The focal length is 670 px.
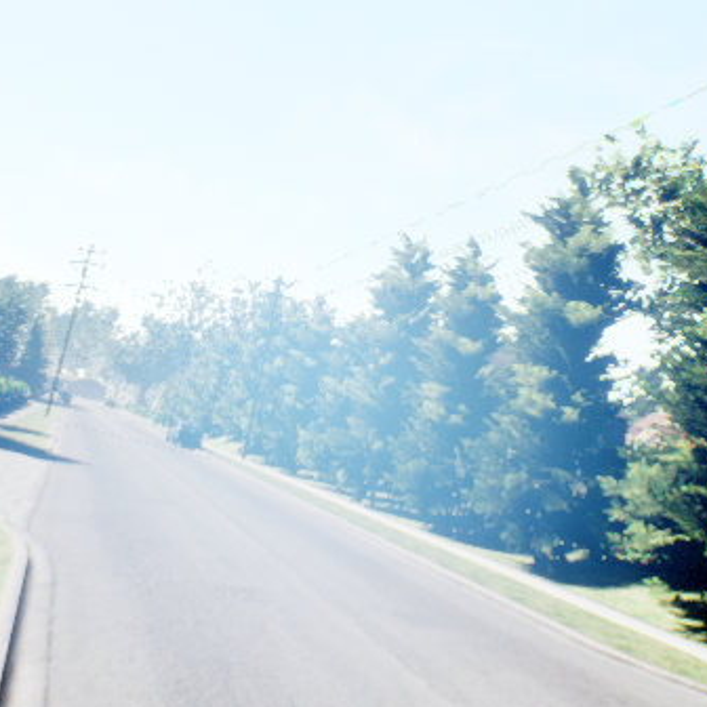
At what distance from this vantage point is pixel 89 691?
5.49 m

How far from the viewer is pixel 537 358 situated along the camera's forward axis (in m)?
21.2

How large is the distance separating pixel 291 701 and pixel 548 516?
1521 cm

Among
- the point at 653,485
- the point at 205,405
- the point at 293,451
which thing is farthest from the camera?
the point at 205,405

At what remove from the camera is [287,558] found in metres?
13.2

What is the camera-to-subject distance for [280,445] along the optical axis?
39931 millimetres

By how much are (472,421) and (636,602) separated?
928 cm

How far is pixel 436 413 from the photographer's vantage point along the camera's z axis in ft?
81.4

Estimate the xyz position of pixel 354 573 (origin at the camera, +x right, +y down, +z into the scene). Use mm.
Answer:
(-97, 4099, 13394)

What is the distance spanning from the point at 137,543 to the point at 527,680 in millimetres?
6134

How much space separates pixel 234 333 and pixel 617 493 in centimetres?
4930

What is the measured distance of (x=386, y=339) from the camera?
99.9ft

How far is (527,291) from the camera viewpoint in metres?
20.6

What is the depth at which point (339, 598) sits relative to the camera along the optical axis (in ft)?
35.9

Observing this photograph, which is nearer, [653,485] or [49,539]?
[49,539]

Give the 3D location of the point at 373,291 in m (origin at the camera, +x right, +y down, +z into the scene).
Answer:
(0.75, -3.03, 32.31)

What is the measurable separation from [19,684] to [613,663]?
876 cm

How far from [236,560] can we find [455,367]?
1570 centimetres

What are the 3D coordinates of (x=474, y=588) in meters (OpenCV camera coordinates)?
(2.32, 4.71, 14.84)

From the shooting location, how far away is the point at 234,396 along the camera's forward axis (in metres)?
50.4

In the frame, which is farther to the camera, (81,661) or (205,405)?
(205,405)

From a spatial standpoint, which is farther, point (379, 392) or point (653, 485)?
point (379, 392)

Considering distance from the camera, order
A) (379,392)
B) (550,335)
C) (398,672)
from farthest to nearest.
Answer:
1. (379,392)
2. (550,335)
3. (398,672)
